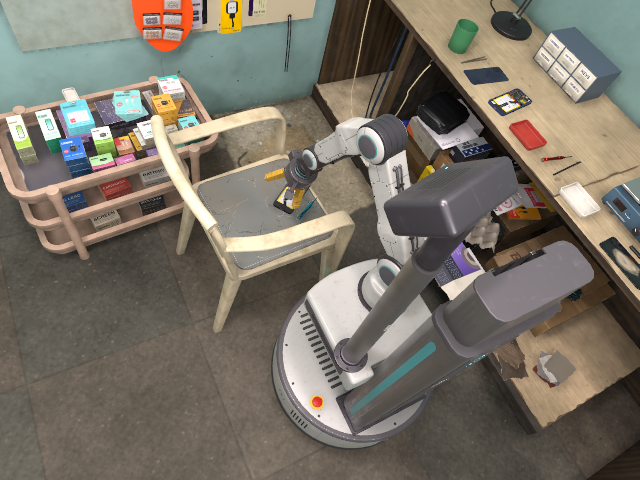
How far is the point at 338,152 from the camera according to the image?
1.104m

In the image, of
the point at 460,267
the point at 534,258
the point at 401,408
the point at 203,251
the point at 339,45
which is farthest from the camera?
the point at 339,45

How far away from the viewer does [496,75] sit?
5.450 feet

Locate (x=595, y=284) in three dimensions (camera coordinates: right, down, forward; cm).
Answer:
(113.0, 18.3, 189.2)

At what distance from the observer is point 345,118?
2432mm

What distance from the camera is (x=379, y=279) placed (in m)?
1.205

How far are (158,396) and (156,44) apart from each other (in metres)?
1.346

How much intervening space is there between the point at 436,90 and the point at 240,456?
5.756 ft

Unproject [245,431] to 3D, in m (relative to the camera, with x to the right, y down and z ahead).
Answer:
(-0.265, 0.680, 1.639)

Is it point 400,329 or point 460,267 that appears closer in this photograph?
point 400,329

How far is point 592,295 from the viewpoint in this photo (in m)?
1.867

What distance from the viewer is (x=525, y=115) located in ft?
5.170

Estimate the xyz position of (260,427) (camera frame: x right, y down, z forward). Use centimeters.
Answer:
(-21.3, 67.3, 165.5)

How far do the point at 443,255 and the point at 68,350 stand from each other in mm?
1509

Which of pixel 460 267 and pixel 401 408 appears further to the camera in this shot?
pixel 460 267

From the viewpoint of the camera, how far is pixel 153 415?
63.35 inches

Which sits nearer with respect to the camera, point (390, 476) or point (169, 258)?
point (390, 476)

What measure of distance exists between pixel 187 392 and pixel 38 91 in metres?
1.330

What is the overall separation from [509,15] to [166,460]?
2.104 m

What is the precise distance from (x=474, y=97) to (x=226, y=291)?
107.1cm

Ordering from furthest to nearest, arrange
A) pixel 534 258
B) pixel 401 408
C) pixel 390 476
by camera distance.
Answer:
pixel 390 476 → pixel 401 408 → pixel 534 258

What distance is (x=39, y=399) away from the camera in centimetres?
156.8

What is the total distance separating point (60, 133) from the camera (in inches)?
65.90
